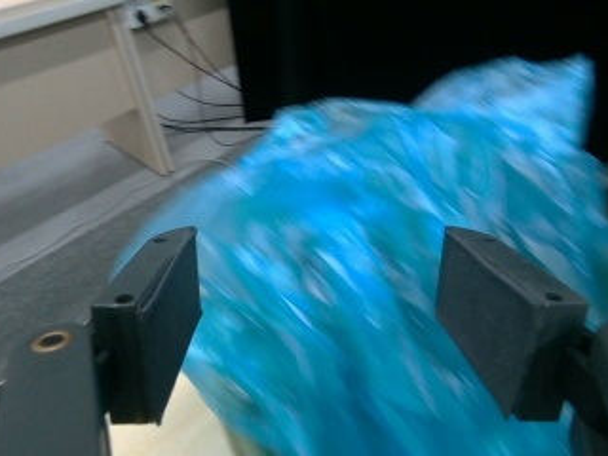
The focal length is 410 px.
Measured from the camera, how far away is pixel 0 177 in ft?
6.10

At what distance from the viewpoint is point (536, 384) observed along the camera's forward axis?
0.07 meters

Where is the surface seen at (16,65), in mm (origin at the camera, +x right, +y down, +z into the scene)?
(-882, -498, 1222)

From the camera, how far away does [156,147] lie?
1.70 metres

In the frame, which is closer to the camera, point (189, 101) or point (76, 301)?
point (76, 301)

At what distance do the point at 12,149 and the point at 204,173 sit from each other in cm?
70.2

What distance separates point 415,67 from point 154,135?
3.387ft

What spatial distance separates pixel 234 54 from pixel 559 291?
5.459ft

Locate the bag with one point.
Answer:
[380,190]

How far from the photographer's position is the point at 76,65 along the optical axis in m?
1.34

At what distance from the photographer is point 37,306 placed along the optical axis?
1.27 metres

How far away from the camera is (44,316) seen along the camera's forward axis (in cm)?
124.0

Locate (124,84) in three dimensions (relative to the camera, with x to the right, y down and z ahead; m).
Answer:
(-0.660, -0.527, 1.486)

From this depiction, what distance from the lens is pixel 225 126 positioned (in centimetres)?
204.0

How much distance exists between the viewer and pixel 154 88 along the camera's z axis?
1559 millimetres

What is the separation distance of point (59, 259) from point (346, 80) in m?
1.21

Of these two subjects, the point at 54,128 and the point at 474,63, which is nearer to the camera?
the point at 474,63

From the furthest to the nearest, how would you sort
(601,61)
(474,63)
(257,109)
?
(257,109) > (474,63) > (601,61)
